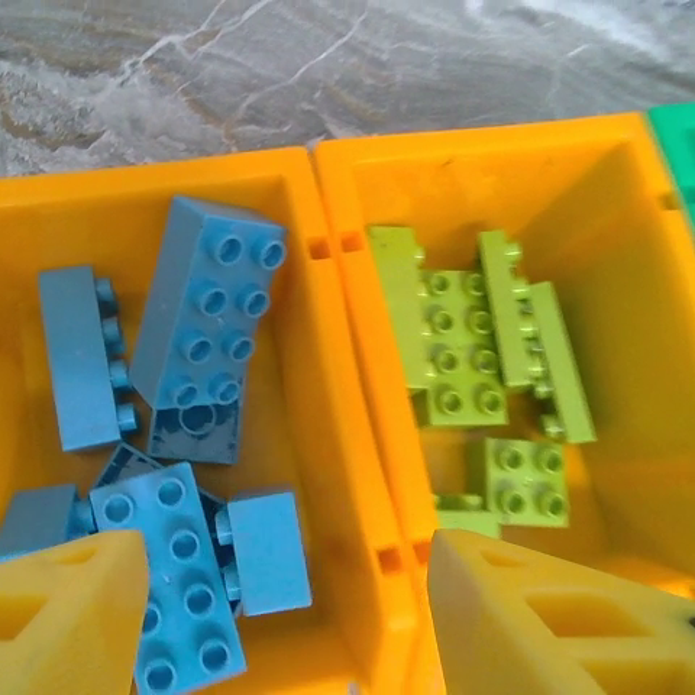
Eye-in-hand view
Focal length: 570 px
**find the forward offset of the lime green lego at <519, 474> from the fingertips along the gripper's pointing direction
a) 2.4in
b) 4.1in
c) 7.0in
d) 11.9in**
b

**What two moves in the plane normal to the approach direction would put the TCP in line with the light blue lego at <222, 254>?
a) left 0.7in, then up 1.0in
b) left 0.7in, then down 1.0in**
a

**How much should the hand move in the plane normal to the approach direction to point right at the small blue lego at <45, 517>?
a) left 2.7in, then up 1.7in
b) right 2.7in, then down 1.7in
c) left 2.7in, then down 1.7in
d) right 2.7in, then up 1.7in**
c

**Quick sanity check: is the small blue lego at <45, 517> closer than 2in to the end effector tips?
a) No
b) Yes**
a

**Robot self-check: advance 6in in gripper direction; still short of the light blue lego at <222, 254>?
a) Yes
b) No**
b

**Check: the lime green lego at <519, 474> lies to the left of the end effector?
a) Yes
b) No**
b

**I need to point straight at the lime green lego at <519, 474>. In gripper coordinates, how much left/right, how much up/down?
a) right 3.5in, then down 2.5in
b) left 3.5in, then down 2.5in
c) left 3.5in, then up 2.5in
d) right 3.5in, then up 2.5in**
a

